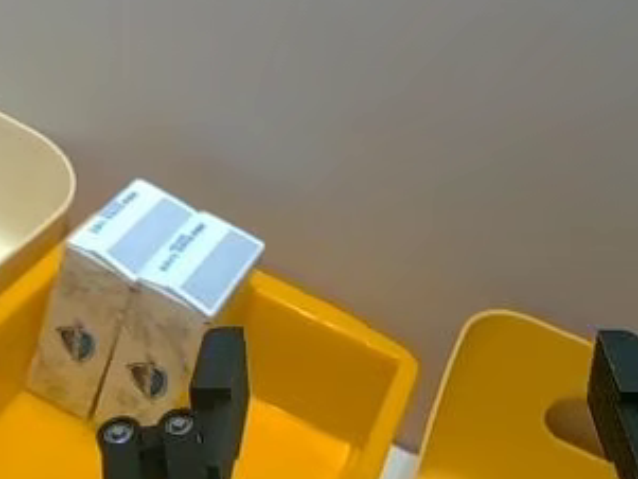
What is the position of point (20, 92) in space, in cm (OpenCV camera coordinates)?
(-15.5, -7.7, 44.0)

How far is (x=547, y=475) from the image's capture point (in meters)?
0.43

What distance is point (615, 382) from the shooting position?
0.16 meters

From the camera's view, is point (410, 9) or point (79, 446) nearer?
point (410, 9)

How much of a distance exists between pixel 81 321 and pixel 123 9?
5.73 inches

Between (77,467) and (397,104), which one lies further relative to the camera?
(77,467)

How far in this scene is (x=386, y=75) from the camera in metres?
0.36

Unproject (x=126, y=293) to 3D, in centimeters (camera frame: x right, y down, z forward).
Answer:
(-8.0, 2.2, 35.5)

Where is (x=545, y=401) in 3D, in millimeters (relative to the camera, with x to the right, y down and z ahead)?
(111, 79, 405)

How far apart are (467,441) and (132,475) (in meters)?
0.31

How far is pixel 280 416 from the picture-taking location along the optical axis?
448mm

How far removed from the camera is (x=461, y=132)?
363mm

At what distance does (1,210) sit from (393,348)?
0.23m

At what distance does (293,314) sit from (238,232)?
0.05 meters

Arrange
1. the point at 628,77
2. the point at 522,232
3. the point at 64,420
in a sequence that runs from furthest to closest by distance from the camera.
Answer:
the point at 64,420, the point at 522,232, the point at 628,77

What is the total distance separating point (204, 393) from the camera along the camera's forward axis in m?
0.16

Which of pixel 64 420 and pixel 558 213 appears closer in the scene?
pixel 558 213

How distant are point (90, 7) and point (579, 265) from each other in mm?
260

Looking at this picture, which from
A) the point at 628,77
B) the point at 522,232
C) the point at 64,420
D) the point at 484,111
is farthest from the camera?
the point at 64,420

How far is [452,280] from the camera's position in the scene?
1.319ft

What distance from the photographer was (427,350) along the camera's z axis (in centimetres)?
42.7

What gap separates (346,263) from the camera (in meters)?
0.42

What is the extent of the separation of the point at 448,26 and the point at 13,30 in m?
0.22
